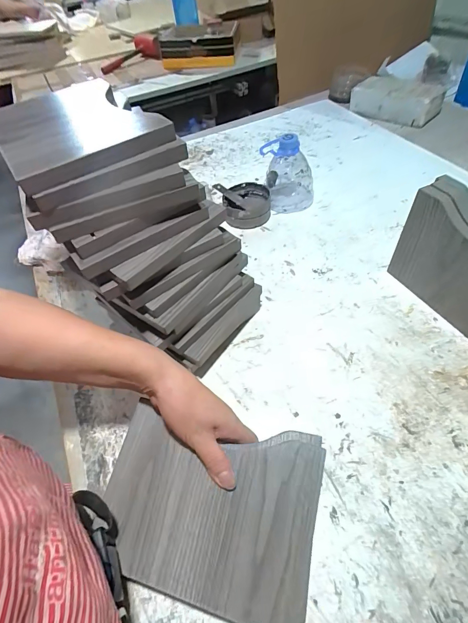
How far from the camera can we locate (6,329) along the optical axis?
276mm

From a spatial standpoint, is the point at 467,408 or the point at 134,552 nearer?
the point at 134,552

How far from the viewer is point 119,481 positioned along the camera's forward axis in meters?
0.32

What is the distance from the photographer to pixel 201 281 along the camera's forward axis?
1.257 ft

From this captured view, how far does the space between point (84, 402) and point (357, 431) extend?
339mm

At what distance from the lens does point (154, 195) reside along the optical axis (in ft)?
1.03

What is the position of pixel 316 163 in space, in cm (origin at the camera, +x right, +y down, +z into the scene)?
(19.1, -34.4, 75.8)

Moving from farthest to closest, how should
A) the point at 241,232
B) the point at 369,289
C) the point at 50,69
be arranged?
the point at 50,69
the point at 241,232
the point at 369,289

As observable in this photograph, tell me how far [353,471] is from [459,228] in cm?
30.5

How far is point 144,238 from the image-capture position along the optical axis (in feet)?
1.08

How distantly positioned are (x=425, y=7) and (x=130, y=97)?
1.19m

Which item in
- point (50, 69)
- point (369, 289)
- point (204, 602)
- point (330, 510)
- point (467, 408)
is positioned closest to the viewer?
point (204, 602)

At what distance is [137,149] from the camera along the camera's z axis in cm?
29.6

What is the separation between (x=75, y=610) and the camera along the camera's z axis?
0.17m

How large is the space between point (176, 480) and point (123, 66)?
1.88m

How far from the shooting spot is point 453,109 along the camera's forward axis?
876 mm

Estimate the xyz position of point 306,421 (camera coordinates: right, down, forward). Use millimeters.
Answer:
(85, 129, 385)

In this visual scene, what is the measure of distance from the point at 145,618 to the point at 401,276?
20.03 inches

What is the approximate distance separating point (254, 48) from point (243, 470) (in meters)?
1.77

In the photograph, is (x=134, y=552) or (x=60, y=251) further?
(x=60, y=251)

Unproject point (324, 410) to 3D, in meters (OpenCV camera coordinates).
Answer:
(0.108, 0.118, 0.390)

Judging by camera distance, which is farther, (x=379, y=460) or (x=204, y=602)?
(x=379, y=460)

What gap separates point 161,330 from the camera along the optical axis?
35.6cm
